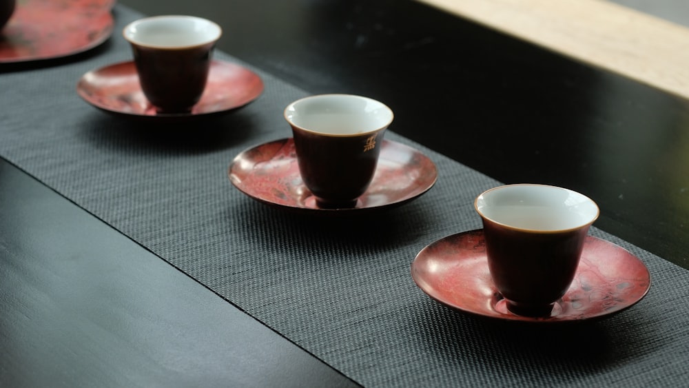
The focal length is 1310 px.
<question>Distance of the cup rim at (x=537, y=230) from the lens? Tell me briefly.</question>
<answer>0.614 meters, roughly.</answer>
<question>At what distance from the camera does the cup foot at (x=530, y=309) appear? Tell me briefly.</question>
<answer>The cup foot at (x=530, y=309) sits about 0.636 meters away.</answer>
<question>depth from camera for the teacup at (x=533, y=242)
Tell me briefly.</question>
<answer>Maybe 0.614 meters.</answer>
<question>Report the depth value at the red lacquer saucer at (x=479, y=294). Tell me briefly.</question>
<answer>Around 0.653 meters.</answer>
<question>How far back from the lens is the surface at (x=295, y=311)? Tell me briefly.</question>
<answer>0.660 meters.</answer>
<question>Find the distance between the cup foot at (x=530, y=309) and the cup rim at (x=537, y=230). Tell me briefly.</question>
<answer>approx 0.045 meters</answer>
